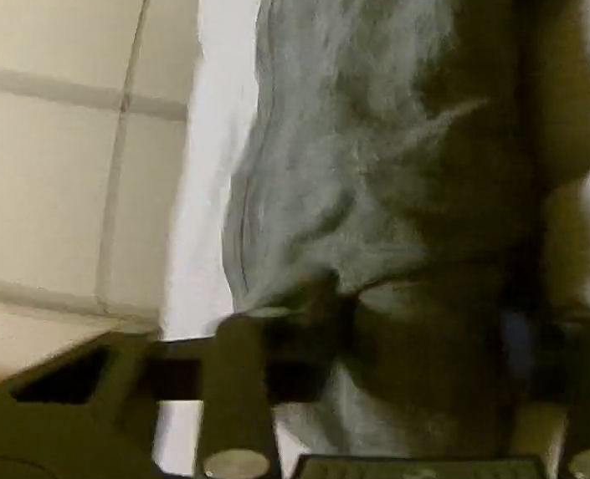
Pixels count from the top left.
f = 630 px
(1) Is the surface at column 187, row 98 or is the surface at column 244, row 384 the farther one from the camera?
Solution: Seen from the camera, of the surface at column 187, row 98 and the surface at column 244, row 384 the further one is the surface at column 187, row 98.
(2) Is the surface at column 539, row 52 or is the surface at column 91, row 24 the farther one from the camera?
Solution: Seen from the camera, of the surface at column 539, row 52 and the surface at column 91, row 24 the further one is the surface at column 91, row 24.
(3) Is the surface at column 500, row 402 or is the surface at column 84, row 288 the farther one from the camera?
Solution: Seen from the camera, of the surface at column 500, row 402 and the surface at column 84, row 288 the further one is the surface at column 84, row 288.
